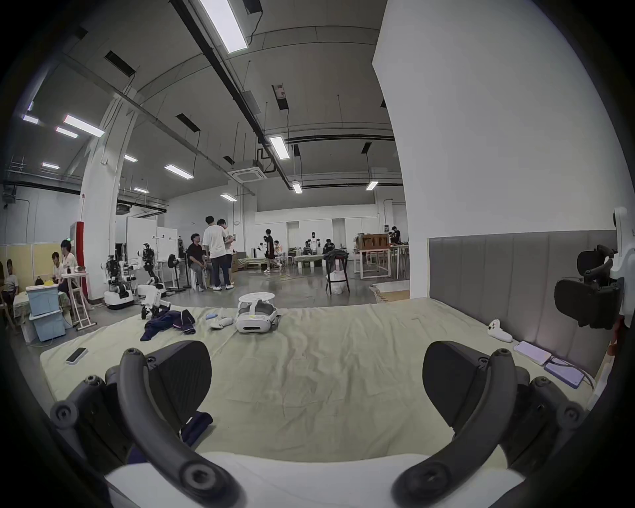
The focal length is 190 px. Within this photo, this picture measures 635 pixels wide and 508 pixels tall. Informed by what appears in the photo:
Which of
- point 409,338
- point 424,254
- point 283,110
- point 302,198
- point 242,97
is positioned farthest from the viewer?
point 302,198

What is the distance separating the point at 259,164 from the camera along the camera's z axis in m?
5.249

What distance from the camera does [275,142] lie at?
12.948 ft

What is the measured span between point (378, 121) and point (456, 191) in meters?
6.235

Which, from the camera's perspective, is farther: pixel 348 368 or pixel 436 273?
pixel 436 273

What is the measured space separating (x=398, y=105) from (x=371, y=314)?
1751mm

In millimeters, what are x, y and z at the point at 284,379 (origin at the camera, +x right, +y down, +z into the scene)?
(-94, 348, 447)

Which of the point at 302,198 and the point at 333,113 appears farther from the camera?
the point at 302,198

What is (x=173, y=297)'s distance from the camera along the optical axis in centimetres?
312.9

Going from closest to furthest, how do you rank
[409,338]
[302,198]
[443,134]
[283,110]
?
[409,338] → [443,134] → [283,110] → [302,198]

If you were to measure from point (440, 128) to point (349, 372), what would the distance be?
131.0 centimetres

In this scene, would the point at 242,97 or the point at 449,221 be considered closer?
the point at 449,221

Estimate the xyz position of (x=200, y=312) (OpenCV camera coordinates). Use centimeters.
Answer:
(-73.5, 36.2, 100.2)

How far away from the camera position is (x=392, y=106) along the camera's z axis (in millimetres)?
1374

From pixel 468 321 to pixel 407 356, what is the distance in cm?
40.2

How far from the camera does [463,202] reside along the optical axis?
2.491 feet

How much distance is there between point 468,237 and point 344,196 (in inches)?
285.60

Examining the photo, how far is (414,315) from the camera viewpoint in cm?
81.6

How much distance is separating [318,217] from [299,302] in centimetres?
495.0

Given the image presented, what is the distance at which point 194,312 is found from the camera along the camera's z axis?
0.986 metres

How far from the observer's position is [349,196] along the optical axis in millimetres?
7531

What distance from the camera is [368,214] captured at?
286.50 inches

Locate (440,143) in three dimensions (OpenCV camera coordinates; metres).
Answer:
(0.738, -0.674, 0.845)
